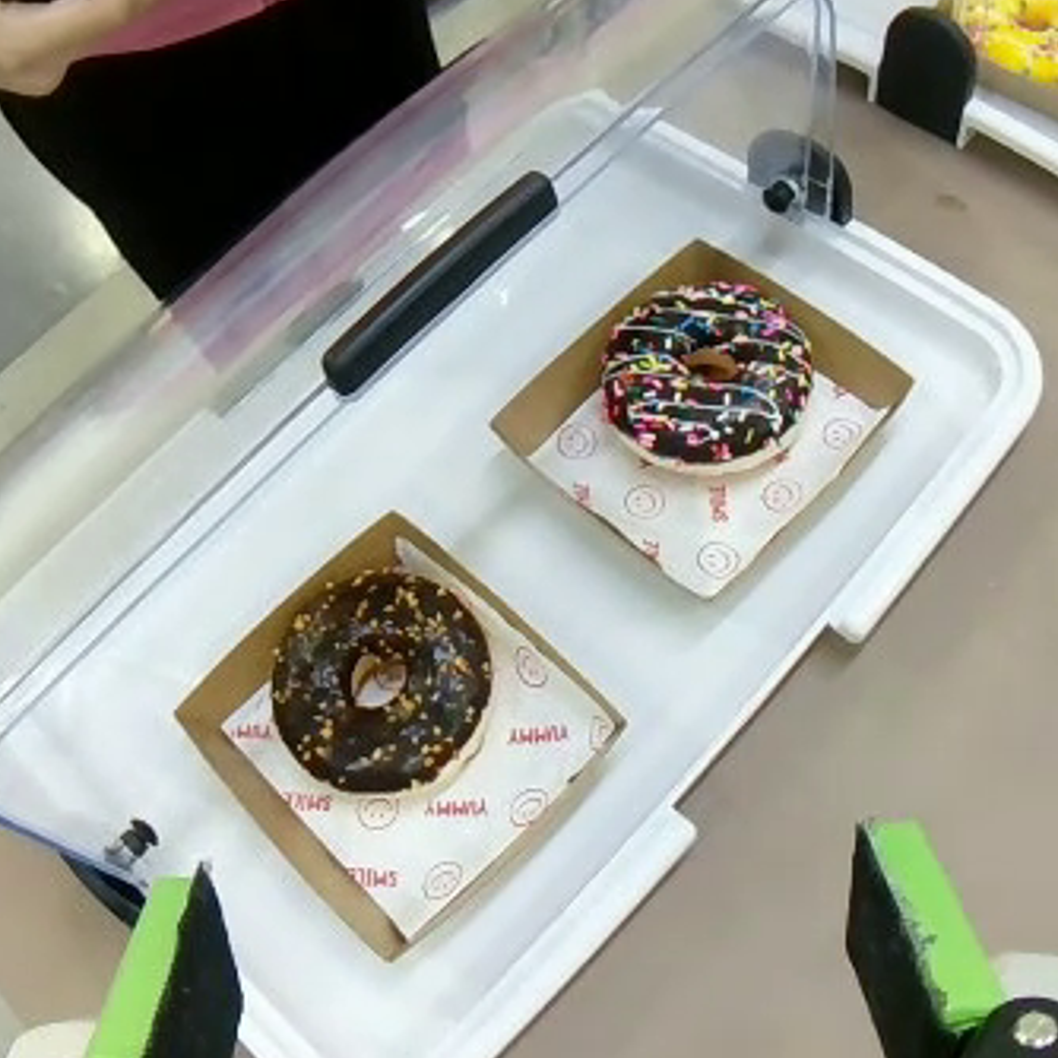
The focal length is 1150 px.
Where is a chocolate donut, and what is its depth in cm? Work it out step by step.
Position in the image: (384, 619)
Endpoints: (270, 682), (489, 682)
Size in the image = 489 − 270 = 219 px
Real size ≈ 9.1 cm
Depth = focal length × real size ÷ size in the image = 1150 × 9.1 ÷ 219 = 47.8 cm
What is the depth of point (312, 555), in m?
0.512
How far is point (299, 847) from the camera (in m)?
0.438
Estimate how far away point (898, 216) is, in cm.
56.4
